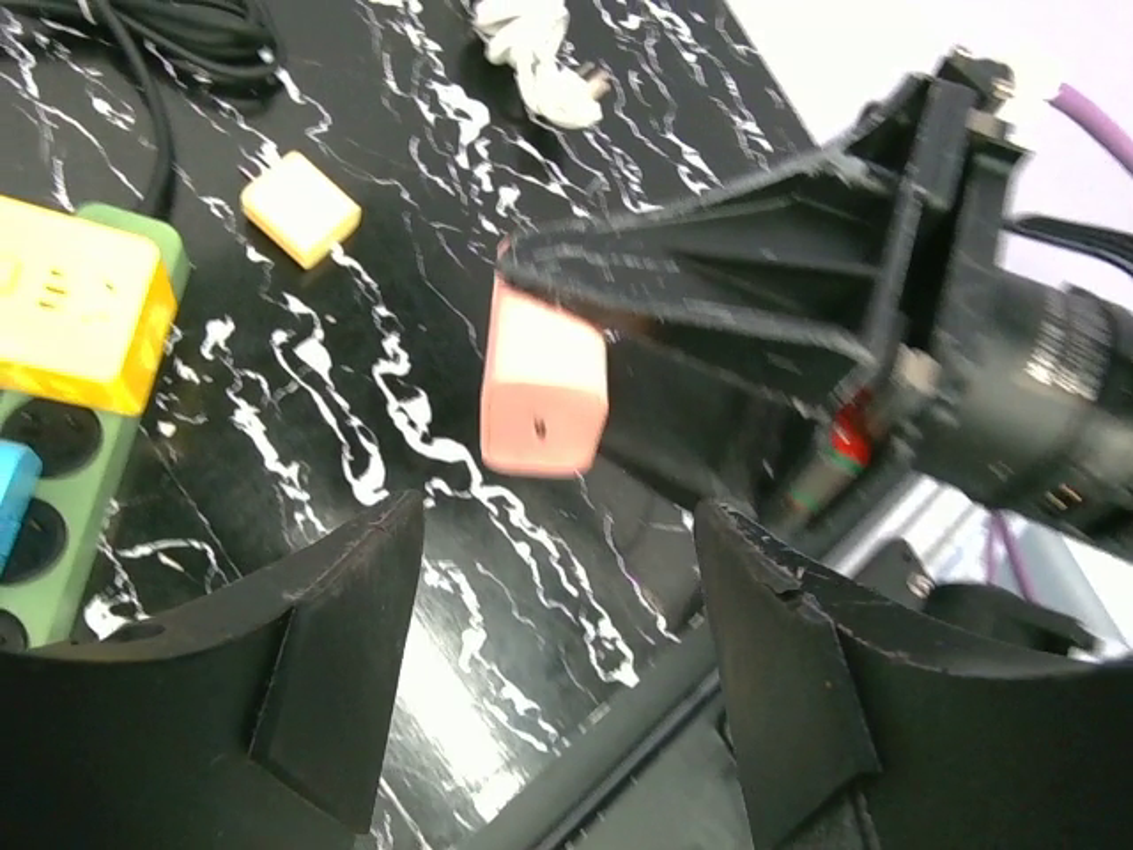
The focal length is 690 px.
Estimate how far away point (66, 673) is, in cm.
4.3
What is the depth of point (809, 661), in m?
0.085
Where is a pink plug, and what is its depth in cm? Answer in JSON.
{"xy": [544, 402], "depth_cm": 15.5}
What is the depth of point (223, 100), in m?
0.378
